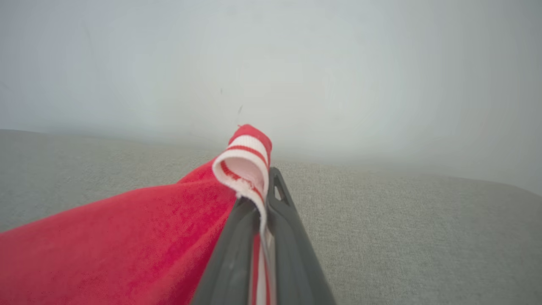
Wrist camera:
i need the depth for the spot at [57, 173]
Reply in plain English.
Roughly 25.1 centimeters.
How far does the camera sit from the spot at [471, 47]? Reply in plain English.
I'd estimate 28.8 centimeters.
distance from camera to the spot at [186, 170]? Reply in plain English.
The depth is 25.7 centimeters.
please estimate depth for the spot at [403, 79]
Reply in plain English.
Roughly 33.1 centimeters from the viewpoint.
Camera-wise, the spot at [445, 167] or the spot at [161, 30], which is closer? Reply in plain English.
Pretty sure it's the spot at [161, 30].
I'd like the distance from the camera to the spot at [440, 262]. Reply in plain English.
The camera is 16.3 centimeters from the spot at [440, 262].
